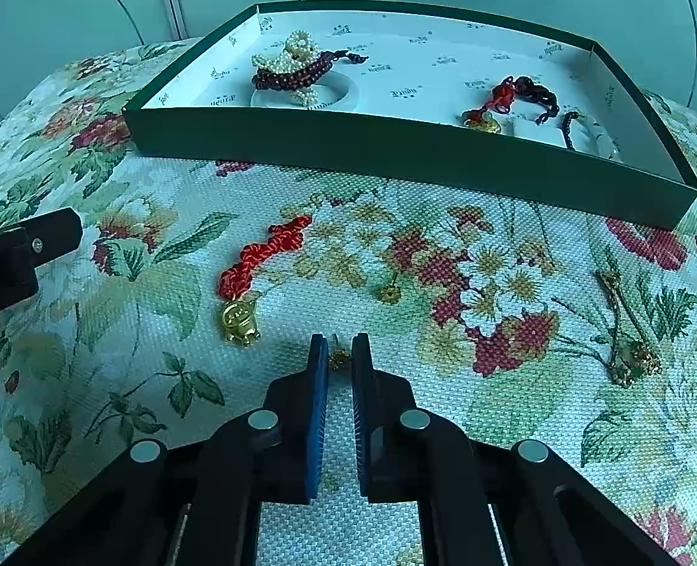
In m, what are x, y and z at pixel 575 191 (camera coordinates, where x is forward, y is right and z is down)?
(0.160, 0.114, -0.044)

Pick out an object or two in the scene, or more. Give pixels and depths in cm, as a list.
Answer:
- gold charm [240,323]: 13.5 cm
- shallow rectangular box [402,152]: 16.8 cm

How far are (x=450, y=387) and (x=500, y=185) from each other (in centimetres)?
10.3

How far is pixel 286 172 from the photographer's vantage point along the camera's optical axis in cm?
19.0

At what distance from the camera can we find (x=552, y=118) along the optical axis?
0.218 metres

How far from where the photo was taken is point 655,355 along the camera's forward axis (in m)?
0.124

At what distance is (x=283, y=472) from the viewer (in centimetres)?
7.2

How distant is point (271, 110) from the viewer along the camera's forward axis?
16.1cm

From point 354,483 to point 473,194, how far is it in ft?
0.466

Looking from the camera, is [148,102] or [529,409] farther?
[148,102]

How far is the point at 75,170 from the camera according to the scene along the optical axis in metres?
0.205

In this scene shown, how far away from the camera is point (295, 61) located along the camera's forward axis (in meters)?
0.223

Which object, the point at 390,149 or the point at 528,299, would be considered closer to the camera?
the point at 528,299

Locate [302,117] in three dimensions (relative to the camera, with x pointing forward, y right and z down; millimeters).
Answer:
(161, -21, -76)

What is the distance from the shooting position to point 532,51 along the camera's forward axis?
27.0 cm

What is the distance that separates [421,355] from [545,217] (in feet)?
0.326

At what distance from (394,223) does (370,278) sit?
31 mm

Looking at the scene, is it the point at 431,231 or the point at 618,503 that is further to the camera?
the point at 431,231
